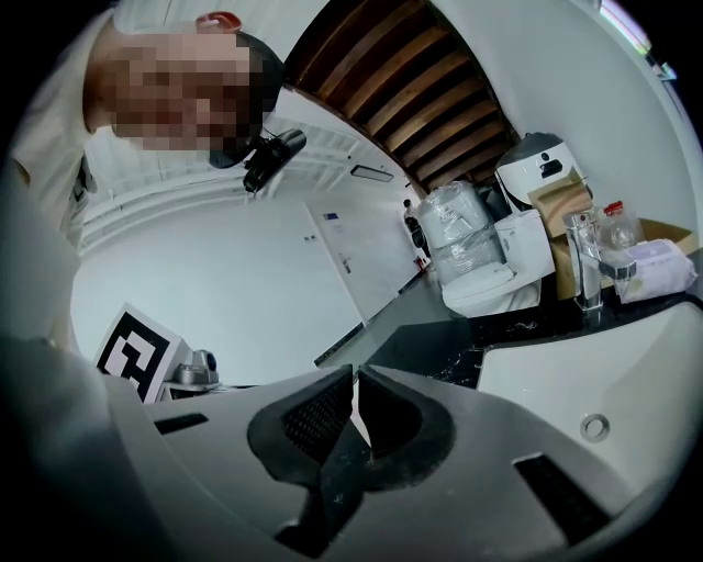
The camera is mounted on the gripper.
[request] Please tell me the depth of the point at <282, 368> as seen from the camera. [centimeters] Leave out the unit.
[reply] 175.2
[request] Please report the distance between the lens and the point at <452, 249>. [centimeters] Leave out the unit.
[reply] 122.6
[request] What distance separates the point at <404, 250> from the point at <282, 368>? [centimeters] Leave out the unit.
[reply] 356.2
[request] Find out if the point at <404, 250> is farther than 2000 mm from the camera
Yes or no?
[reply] Yes
